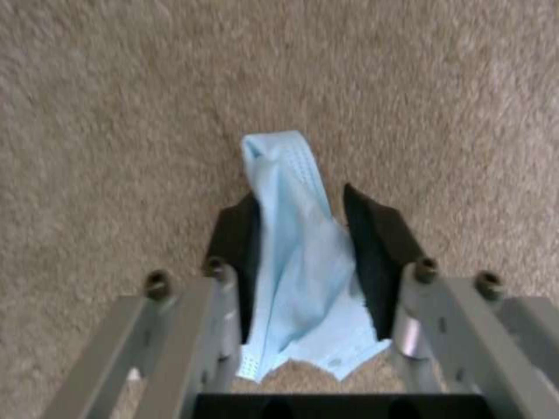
Q: Depth estimate for the light blue face mask at pixel (297, 256), please. (Unit: millimetres) Number only.
A: 121
Q: What depth does the camera see the spot at (128, 290) at in millimetres? Number only.
A: 132
Q: If I'm looking through this camera, how far away is the spot at (59, 137) in millimetres? Number only.
A: 113
Q: How far is the spot at (318, 36) from me, looking through this camera in millimetres? Number only.
A: 130
